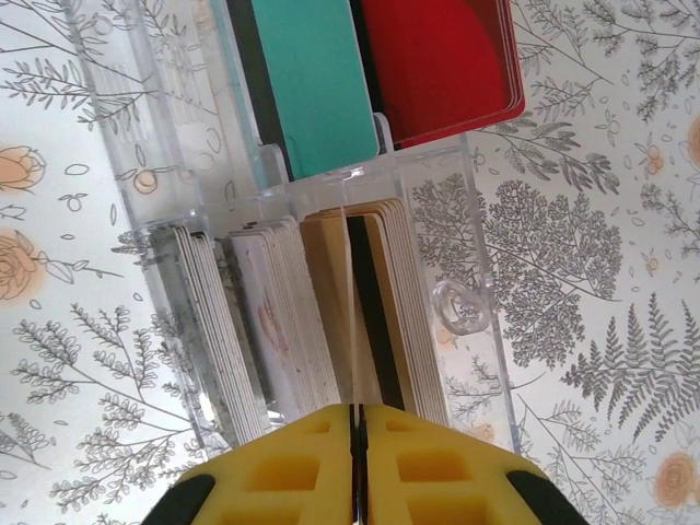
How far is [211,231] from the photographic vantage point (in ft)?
0.622

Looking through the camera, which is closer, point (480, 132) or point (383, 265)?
point (383, 265)

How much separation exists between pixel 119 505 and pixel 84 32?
200mm

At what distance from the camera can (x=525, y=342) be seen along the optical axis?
25.0 centimetres

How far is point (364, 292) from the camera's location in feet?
0.397

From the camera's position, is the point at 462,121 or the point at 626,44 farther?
the point at 626,44

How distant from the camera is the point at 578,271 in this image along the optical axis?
25.8cm

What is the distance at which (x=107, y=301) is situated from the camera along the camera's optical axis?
0.179 metres

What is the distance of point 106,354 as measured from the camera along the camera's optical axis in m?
0.180

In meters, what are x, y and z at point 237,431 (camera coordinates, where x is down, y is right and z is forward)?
(0.057, -0.039, 0.144)

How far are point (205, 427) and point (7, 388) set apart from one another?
80 millimetres

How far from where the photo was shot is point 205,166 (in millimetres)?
187

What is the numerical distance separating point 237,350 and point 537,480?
0.339 feet

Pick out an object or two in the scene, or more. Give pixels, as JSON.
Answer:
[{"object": "teal card", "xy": [312, 82]}, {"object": "red card", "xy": [438, 66]}]

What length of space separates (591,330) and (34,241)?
29.8 cm

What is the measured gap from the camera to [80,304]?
0.576ft

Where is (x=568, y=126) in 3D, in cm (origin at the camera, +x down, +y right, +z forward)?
(-7.9, 12.5, 24.7)

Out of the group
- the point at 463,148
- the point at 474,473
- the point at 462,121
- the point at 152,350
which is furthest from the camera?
the point at 463,148
